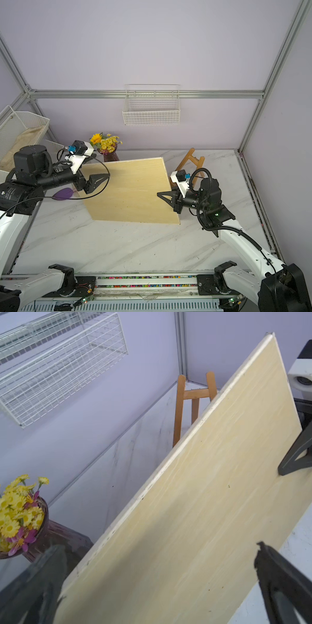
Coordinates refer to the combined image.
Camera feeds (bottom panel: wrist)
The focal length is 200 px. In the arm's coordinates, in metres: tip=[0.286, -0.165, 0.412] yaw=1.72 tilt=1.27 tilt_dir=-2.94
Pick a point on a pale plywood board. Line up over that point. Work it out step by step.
Pale plywood board: pixel (191, 499)
Where the gripper would land: (189, 618)
Offset right in the picture: about 0.016 m
Offset up in the picture: about 0.067 m
Picture right, in the arm's axes = (cos(yaw), sin(yaw)) = (cos(1.72), sin(1.72)) = (-0.149, 0.989)
Picture up, in the arm's axes = (-sin(yaw), cos(yaw)) = (-0.989, -0.149)
Move = offset right * picture right + offset up * picture up = 0.016 * (-0.149, 0.989) + 0.067 * (-0.989, -0.149) = (-0.069, 0.006) m
New position = tip + move = (0.286, -0.165) + (-0.069, 0.006) = (0.217, -0.159) m
Length of the move = sqrt((-0.069)^2 + 0.006^2) = 0.069 m
Lined up before the move (within 0.02 m)? 0.069 >= 0.02, so no
